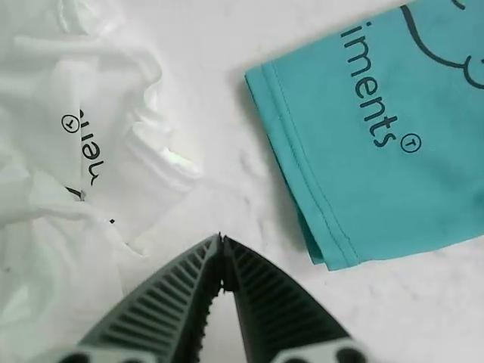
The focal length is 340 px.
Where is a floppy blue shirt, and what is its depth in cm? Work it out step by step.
Position in the image: (372, 111)
Edges: (358, 23), (440, 247)
Span in pixels = √((440 - 358)² + (247 - 23)²) = 239 px
True span ≈ 14.6 cm
Distance from the camera = focal length · true span / span in pixels = 340 · 14.6 / 239 = 20.8 cm
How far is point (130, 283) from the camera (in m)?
0.263
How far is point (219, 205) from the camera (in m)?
0.239
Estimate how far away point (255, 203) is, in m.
0.235
